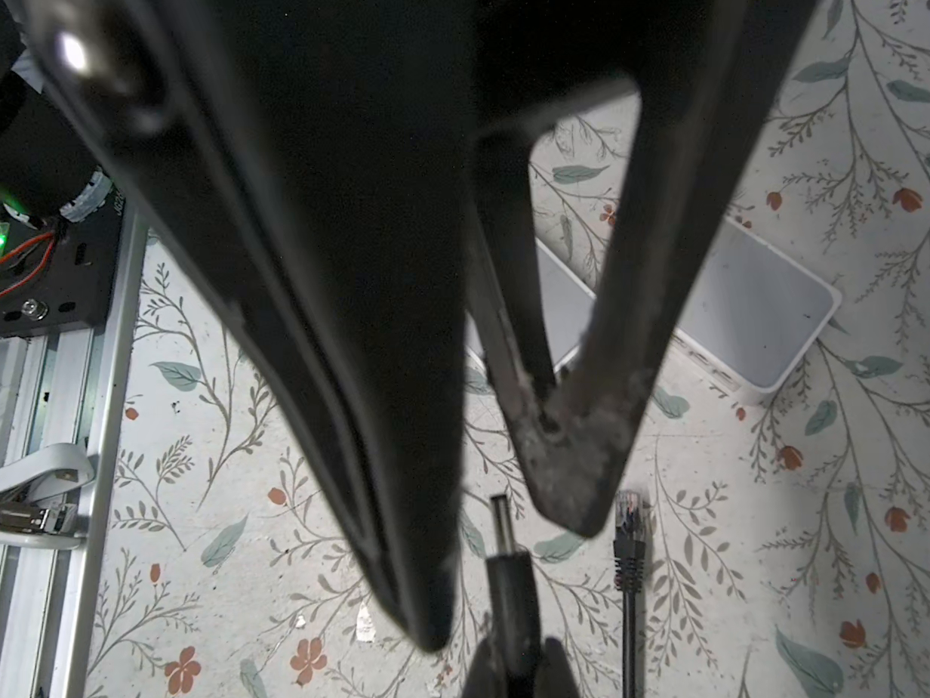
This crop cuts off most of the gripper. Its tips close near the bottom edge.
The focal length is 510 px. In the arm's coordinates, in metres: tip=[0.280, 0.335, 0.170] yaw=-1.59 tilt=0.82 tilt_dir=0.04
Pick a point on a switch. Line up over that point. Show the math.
Switch: at (757, 303)
Where the gripper would land: (516, 667)
Error right in the image ≈ 0.116 m
Error up in the image ≈ 0.137 m
Image right, in the arm's axes = (cos(yaw), sin(yaw)) = (cos(-1.59), sin(-1.59)) = (-0.019, -1.000)
Image up, in the arm's axes = (-sin(yaw), cos(yaw)) = (1.000, -0.019)
Move = error right × image right + error up × image up = 0.116 × (-0.019, -1.000) + 0.137 × (1.000, -0.019) = (0.135, -0.119) m
Goal = tip + move = (0.280, 0.335) + (0.135, -0.119) = (0.415, 0.216) m
Length of the move = √(0.135² + (-0.119)²) = 0.180 m
Lined up before moving (within 0.02 m)? 0.180 ≥ 0.02, so no
